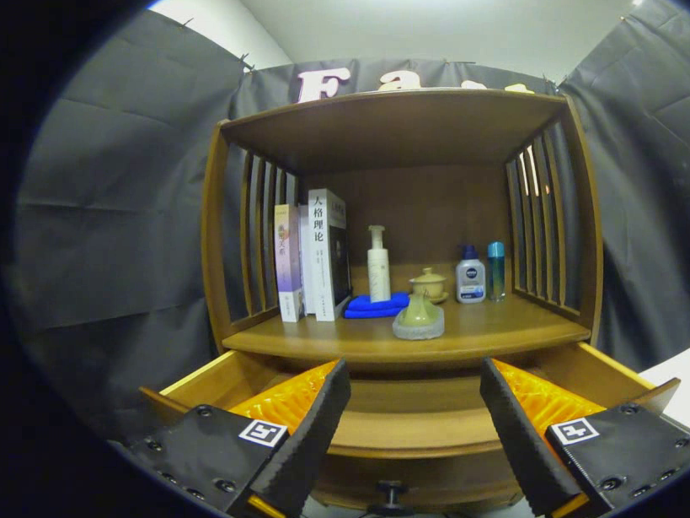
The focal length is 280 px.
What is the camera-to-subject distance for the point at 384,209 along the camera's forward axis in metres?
0.648

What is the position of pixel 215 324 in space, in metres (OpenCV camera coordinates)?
(-0.200, 0.108, 0.371)

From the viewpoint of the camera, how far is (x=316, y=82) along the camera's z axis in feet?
3.880

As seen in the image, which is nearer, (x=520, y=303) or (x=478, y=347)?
(x=478, y=347)

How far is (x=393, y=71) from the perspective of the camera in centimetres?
118.2

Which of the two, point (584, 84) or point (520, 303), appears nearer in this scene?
point (520, 303)

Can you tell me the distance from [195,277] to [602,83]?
6.784 feet

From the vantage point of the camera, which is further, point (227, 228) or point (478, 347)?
point (227, 228)

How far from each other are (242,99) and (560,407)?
1.603 m

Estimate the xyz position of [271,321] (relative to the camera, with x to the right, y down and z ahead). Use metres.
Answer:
(-0.140, 0.130, 0.489)

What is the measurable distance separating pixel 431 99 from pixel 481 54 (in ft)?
6.167

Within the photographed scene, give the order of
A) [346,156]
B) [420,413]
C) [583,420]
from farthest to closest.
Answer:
[346,156], [420,413], [583,420]

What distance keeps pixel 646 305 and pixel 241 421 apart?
1132mm

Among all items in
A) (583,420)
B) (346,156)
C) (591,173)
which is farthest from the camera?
(346,156)

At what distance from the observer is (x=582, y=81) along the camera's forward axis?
30.89 inches

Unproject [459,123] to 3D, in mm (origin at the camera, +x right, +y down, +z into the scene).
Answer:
(169, -252, 365)

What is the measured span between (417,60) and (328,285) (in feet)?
5.276

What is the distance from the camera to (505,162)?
1.770 ft

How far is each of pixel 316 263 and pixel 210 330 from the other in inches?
24.14

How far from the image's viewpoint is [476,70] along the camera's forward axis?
115.8 centimetres

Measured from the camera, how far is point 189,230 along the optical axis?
857 millimetres

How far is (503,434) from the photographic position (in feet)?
0.262

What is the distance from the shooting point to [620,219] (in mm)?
651
